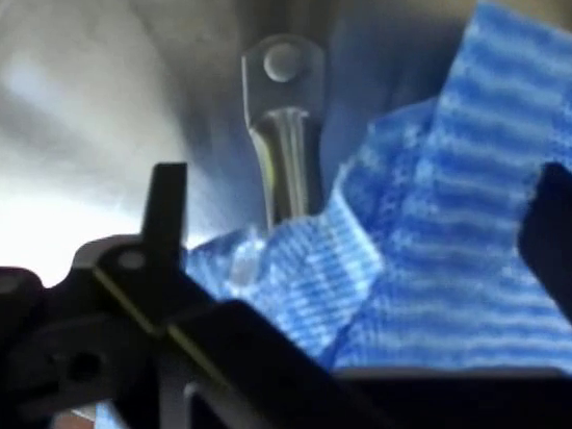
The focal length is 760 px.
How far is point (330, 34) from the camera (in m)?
0.170
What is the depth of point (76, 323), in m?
0.112
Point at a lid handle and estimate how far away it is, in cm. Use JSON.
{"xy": [287, 141], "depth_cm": 16.9}
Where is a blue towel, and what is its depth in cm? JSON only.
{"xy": [461, 222], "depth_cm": 15.7}
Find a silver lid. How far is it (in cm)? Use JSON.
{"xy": [128, 35], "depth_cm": 17.3}
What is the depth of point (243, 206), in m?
0.184
